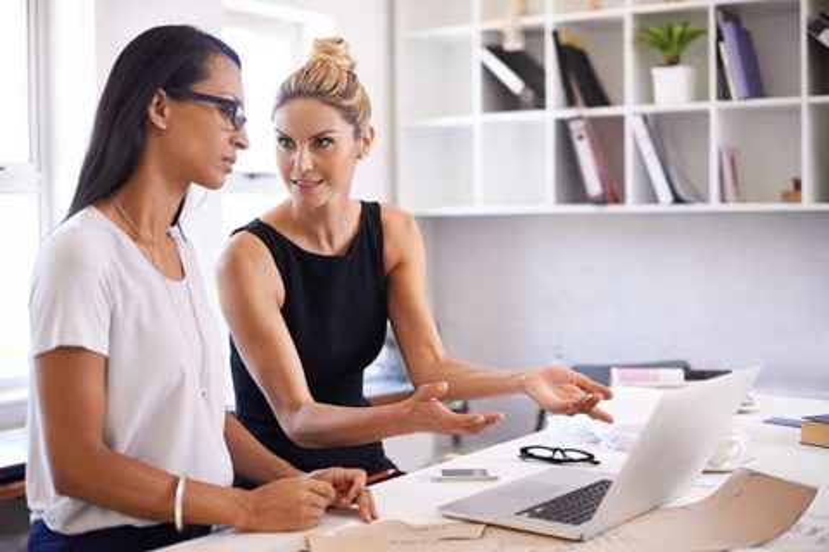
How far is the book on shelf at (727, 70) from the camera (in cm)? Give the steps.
Endpoints: (722, 41), (734, 100)
True size ≈ 21.3 cm
Apparent size = √((734 − 722)² + (100 − 41)²) = 60 px
Focal length ≈ 1100 px
Distance from the camera = focal length × true size ÷ apparent size = 1100 × 21.3 ÷ 60 = 390.5 cm
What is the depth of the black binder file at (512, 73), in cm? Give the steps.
Endpoints: (484, 67), (542, 68)
True size ≈ 23.2 cm
Apparent size = √((542 − 484)² + (68 − 67)²) = 58 px
Distance from the camera = focal length × true size ÷ apparent size = 1100 × 23.2 ÷ 58 = 440.0 cm
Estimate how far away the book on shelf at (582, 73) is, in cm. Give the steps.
Endpoints: (559, 30), (577, 106)
True size ≈ 30.0 cm
Apparent size = √((577 − 559)² + (106 − 30)²) = 78 px
Distance from the camera = focal length × true size ÷ apparent size = 1100 × 30.0 ÷ 78 = 423.1 cm
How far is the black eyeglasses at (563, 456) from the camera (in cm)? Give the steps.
Endpoints: (518, 453), (598, 460)
True size ≈ 15.9 cm
Apparent size = √((598 − 518)² + (460 − 453)²) = 80 px
Distance from the camera = focal length × true size ÷ apparent size = 1100 × 15.9 ÷ 80 = 218.6 cm
